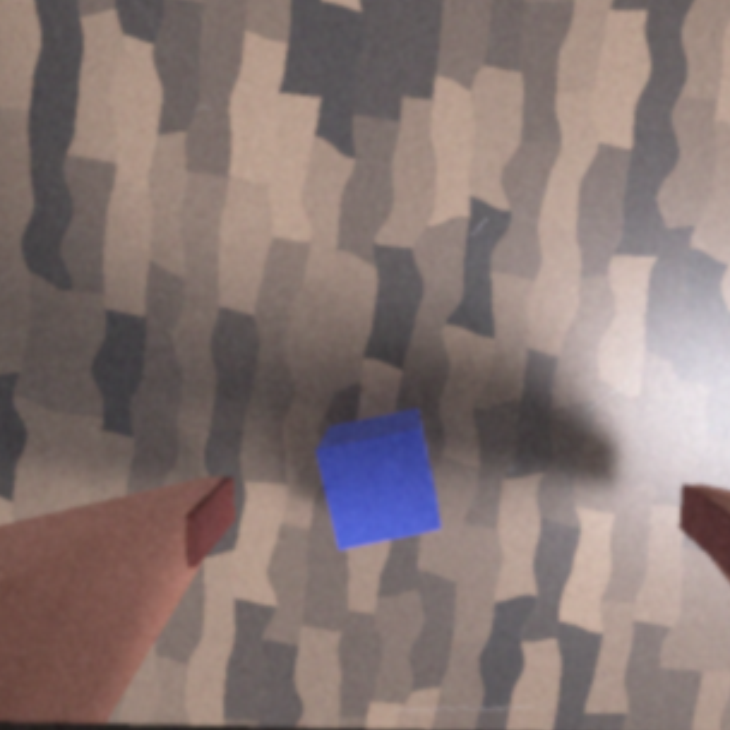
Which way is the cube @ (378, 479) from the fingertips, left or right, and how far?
left 1.9 cm
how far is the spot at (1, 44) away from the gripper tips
about 16.2 cm
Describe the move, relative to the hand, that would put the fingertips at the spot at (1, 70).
left 11.6 cm, up 10.7 cm and forward 1.7 cm
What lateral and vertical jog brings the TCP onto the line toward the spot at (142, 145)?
left 8.1 cm and up 8.9 cm
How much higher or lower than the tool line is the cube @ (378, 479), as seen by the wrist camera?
up 0.8 cm
